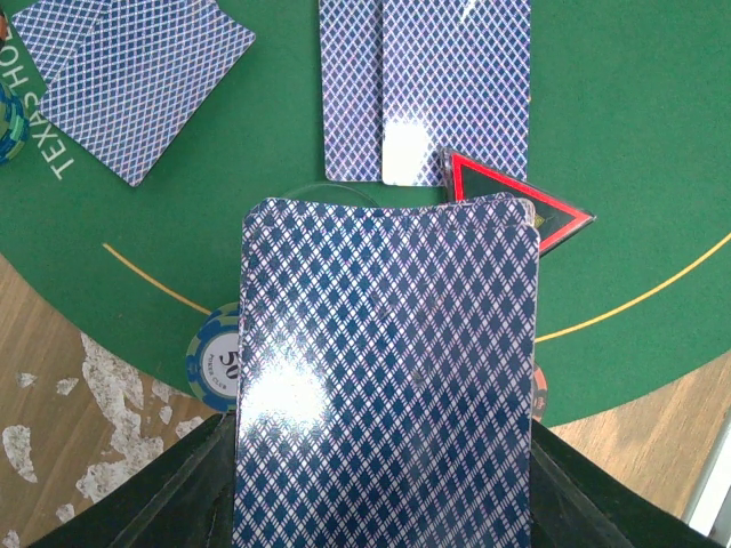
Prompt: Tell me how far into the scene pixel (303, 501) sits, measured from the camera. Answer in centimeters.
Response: 7.8 cm

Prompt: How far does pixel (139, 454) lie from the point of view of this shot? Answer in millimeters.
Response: 196 mm

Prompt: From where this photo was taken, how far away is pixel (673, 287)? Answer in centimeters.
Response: 18.7 cm

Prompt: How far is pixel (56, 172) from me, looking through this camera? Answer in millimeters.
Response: 200 mm

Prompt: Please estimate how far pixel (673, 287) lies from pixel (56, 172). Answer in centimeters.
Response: 27.4 cm

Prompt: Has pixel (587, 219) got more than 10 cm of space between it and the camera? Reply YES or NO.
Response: YES

